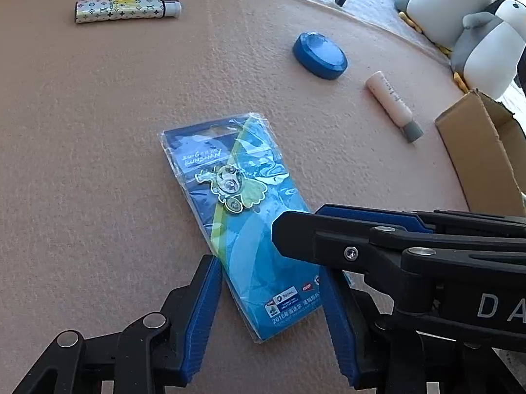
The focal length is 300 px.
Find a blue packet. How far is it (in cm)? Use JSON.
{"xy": [232, 174], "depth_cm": 13.4}
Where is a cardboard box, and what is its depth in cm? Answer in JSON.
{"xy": [489, 152], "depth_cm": 23.8}
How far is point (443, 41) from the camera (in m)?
0.45
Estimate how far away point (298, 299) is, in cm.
12.3
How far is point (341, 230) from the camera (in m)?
0.09
